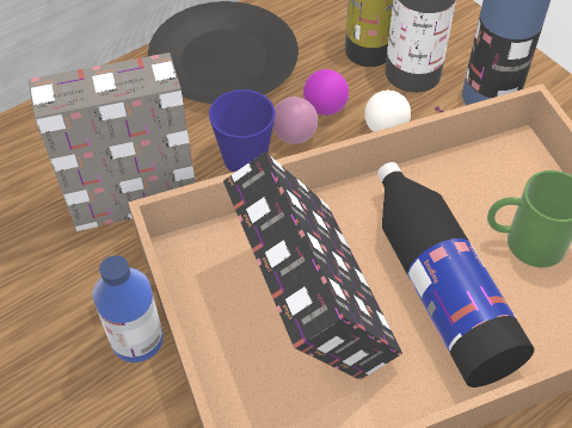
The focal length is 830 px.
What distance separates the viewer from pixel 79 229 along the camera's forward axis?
1.11 meters

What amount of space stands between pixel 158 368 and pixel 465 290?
37.2 centimetres

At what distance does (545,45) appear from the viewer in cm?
138.1

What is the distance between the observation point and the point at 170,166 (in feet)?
3.48

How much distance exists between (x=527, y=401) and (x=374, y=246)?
0.924 ft

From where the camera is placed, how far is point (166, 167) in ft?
3.48

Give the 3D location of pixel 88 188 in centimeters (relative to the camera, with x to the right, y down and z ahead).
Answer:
(-24.4, -3.1, 105.2)

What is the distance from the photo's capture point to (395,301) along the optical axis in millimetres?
1040

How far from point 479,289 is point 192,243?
1.239ft

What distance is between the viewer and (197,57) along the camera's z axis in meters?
1.30

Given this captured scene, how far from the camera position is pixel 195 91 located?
124.5 centimetres

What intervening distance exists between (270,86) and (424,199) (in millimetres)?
340

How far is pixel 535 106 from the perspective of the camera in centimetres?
118.3

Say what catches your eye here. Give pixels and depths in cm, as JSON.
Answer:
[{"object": "plate", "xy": [226, 49], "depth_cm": 131.1}, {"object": "cup", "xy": [241, 121], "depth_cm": 116.9}, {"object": "ball", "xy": [387, 110], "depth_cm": 115.6}, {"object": "box", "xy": [311, 270], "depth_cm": 87.1}]

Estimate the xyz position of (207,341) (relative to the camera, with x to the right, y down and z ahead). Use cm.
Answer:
(-9.4, 15.4, 101.1)
